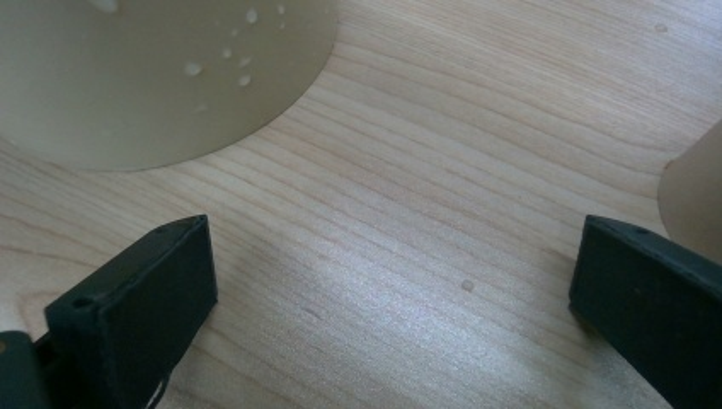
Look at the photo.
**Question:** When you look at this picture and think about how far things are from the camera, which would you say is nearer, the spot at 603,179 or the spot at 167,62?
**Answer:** The spot at 167,62.

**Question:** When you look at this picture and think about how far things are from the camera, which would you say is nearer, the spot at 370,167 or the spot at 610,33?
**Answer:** The spot at 370,167.

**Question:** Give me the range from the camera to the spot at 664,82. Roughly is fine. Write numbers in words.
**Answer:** Thirteen centimetres.

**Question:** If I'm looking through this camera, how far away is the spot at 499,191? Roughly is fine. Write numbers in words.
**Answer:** Eleven centimetres.

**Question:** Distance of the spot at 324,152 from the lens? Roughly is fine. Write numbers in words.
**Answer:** Twelve centimetres.

